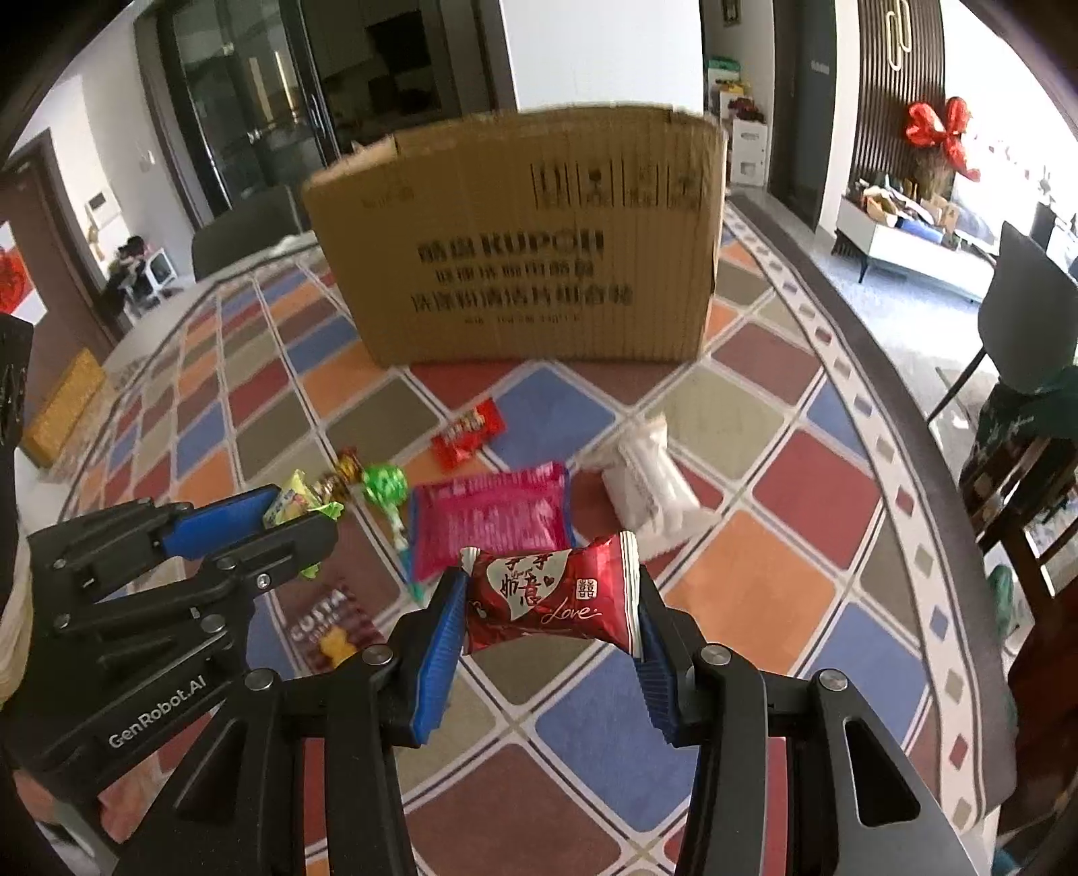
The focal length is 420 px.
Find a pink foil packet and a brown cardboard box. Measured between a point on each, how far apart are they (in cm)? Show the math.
Pink foil packet: at (499, 512), depth ≈ 18.5 cm
Brown cardboard box: at (556, 232), depth ≈ 18.8 cm
Offset in the image plane ≈ 14.1 cm
Depth offset = 18.8 − 18.5 = 0.3 cm
Total distance = √(offset in the image plane² + depth offset²) = √(14.1² + 0.3²) = 14.1 cm
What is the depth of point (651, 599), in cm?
9.0
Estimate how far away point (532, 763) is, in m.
0.133
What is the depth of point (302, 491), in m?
0.135
